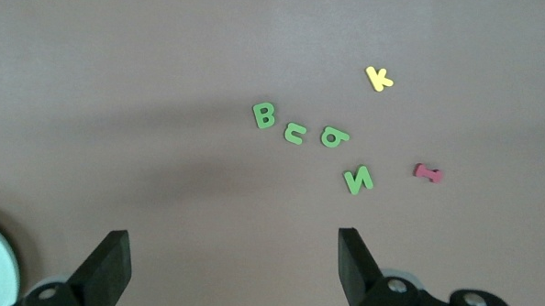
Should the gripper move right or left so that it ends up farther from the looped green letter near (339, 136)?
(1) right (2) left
2
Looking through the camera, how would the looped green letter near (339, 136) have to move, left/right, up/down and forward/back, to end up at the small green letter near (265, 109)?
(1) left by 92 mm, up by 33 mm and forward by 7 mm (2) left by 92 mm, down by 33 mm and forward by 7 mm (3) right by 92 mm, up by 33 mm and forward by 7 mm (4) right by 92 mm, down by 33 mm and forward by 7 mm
1
